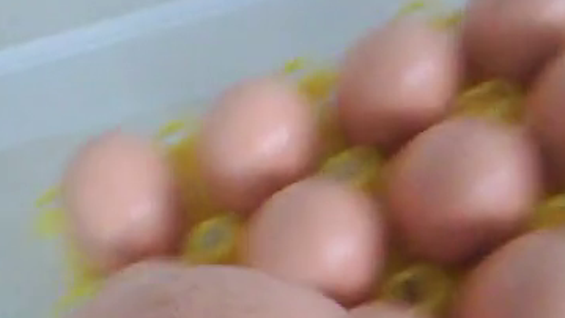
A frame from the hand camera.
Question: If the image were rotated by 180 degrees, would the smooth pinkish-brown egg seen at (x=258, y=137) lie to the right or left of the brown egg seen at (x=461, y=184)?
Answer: right

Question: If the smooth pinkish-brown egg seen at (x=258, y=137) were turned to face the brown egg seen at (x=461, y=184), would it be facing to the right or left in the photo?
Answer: right

